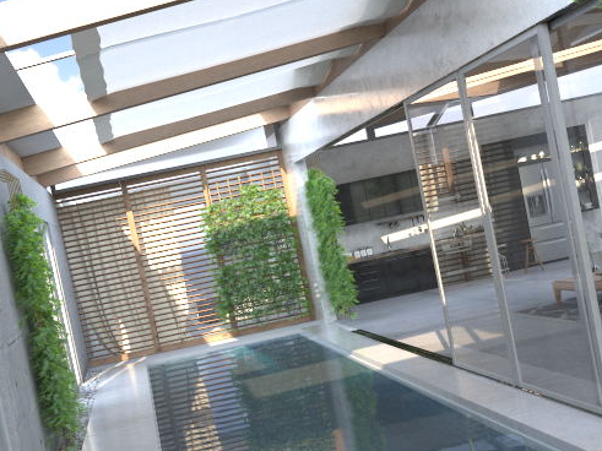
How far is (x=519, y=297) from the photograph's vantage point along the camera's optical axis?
351 inches

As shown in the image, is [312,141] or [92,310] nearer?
[312,141]

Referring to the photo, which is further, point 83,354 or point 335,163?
point 335,163

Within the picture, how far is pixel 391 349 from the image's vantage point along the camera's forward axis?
1333 centimetres

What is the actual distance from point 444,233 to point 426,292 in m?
9.92

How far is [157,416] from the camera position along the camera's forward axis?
1202cm

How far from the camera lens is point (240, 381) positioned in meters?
13.5

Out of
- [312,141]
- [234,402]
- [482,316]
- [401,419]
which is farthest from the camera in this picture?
[312,141]

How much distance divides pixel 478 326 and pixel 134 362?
367 inches

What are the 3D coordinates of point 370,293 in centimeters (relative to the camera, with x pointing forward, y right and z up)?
(2061, 131, -129)

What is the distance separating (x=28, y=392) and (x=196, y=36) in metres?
3.39

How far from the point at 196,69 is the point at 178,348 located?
887 cm

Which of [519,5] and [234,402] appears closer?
[519,5]

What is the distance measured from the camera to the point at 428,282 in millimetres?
20786

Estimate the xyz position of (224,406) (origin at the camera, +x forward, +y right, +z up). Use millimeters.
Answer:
(11798, -831, -1982)

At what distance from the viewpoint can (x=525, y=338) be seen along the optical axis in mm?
8965

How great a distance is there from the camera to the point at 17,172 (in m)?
12.7

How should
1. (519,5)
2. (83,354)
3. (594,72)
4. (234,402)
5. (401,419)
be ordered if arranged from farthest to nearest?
(83,354), (234,402), (401,419), (519,5), (594,72)

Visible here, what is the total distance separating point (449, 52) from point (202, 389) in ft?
19.4

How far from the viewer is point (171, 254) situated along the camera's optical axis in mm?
18998

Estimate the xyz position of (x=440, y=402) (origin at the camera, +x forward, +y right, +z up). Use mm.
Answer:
(9654, 1237, -1571)

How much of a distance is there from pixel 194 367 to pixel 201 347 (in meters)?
2.29

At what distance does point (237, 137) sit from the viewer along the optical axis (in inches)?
755
